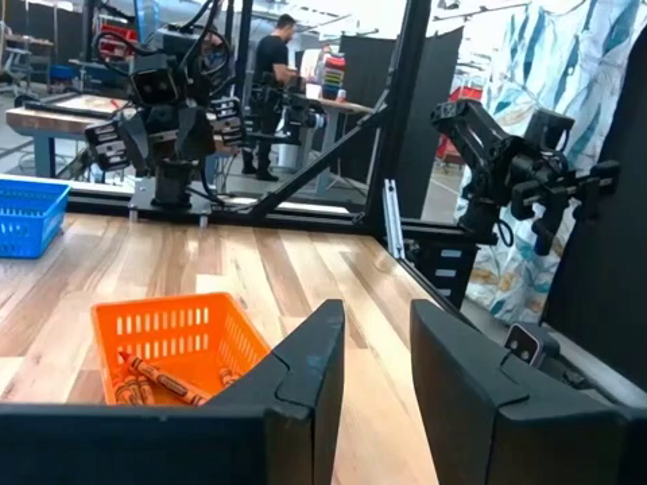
Query: Need depth of the point at (379, 150) from the camera.
Result: The distance between the camera and the point at (379, 150) comes out to 2.5 feet.
Query: Less than 4.6 feet from the camera: is that where the point at (479, 58) is? Answer yes or no.
Result: No
Query: I want the one farther from the camera, the point at (609, 340) or the point at (600, 426).
Result: Comparing the point at (609, 340) with the point at (600, 426), the object at greater depth is the point at (609, 340).
Query: How far does the camera sit from the point at (581, 313)?
Result: The camera sees the point at (581, 313) at a depth of 7.0 feet.
Query: How far is the point at (578, 236) from me, looking through this camera?
Result: The point at (578, 236) sits 7.1 feet from the camera.
Query: How far does the camera sit from the point at (622, 107)?
Result: Measured from the camera, the point at (622, 107) is 6.3 feet away.
Query: what is distance between the point at (622, 107) and the point at (578, 236)
Result: The vector from the point at (622, 107) to the point at (578, 236) has a length of 2.1 feet.
